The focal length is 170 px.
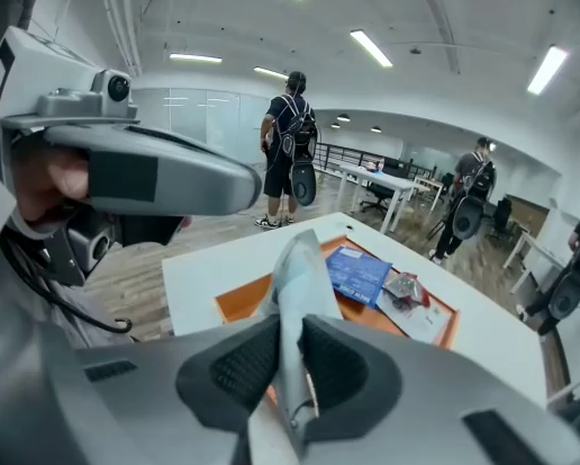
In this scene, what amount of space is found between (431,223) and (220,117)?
6.057 metres

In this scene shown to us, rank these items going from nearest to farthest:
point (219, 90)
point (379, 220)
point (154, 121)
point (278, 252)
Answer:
1. point (278, 252)
2. point (379, 220)
3. point (154, 121)
4. point (219, 90)

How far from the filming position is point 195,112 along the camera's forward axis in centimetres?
384.3

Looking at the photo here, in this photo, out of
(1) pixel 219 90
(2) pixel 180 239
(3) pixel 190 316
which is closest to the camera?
(3) pixel 190 316

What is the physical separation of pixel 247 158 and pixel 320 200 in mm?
3598

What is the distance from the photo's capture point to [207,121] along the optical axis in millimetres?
4145

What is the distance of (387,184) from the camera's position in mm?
1716

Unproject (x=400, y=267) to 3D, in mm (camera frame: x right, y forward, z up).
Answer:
(284, 383, -90)

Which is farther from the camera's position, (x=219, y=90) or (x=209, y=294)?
(x=219, y=90)

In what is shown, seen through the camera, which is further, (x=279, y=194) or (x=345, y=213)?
(x=345, y=213)

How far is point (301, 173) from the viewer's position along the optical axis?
1647 mm

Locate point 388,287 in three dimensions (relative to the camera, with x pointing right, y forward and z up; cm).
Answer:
(13.4, 20.6, -7.6)

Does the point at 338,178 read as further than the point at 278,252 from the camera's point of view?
Yes

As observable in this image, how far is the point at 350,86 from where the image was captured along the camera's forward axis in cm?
363.9

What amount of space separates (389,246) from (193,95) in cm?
580.9

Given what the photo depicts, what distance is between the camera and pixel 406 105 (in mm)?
2902

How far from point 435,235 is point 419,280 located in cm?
291.1

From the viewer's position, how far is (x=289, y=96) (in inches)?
51.69

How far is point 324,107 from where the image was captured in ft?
14.997

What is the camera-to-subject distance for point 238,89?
13.664 ft

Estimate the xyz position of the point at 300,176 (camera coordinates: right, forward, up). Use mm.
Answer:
(106, 1651, 566)

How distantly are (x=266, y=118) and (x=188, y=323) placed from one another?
1.640 meters

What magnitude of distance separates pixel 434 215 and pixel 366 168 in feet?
8.821
